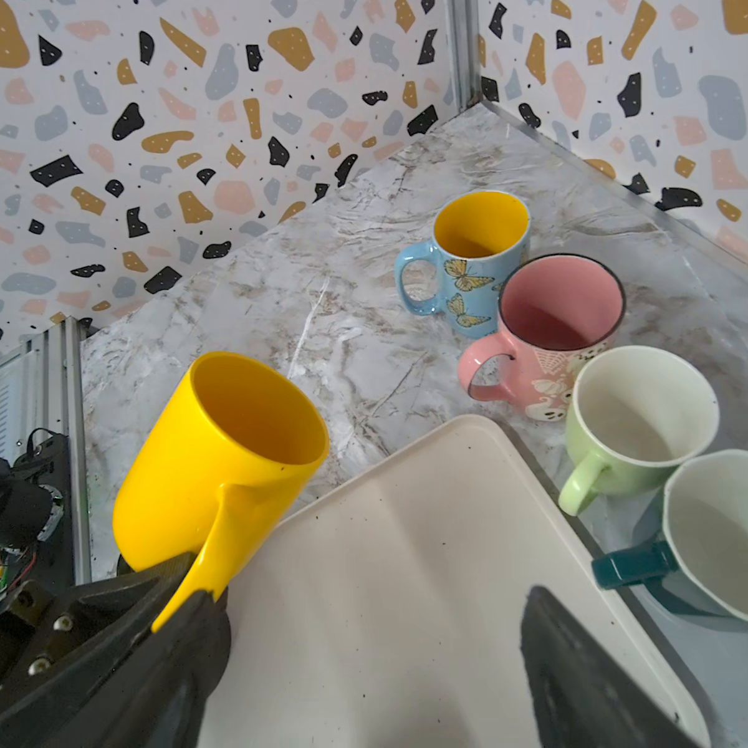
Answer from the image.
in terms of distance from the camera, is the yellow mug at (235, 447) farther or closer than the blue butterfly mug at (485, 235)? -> Closer
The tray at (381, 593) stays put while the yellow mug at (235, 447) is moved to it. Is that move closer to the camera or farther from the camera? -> Farther
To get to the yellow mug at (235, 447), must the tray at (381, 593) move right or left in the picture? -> Left
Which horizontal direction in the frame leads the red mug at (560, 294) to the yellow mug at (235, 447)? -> Left
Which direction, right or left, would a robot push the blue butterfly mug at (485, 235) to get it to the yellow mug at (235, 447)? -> Left
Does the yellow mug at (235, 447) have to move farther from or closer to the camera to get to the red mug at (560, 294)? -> Farther
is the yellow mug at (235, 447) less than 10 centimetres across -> Yes
